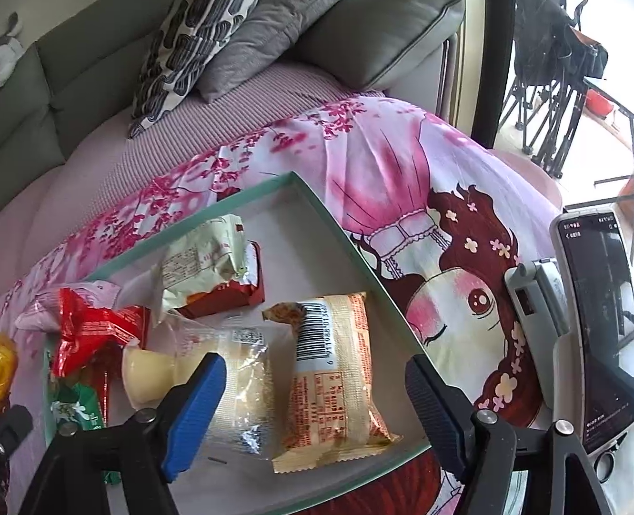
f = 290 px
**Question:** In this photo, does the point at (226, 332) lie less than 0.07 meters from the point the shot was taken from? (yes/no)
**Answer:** No.

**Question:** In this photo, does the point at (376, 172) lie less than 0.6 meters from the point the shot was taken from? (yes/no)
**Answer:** Yes.

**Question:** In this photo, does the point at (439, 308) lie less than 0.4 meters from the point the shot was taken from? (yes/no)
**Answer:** Yes.

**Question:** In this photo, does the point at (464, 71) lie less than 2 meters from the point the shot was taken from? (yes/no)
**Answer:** Yes.

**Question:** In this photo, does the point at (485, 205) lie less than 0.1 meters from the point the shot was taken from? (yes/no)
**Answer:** No.

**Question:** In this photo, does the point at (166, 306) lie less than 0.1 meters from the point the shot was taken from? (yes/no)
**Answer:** No.

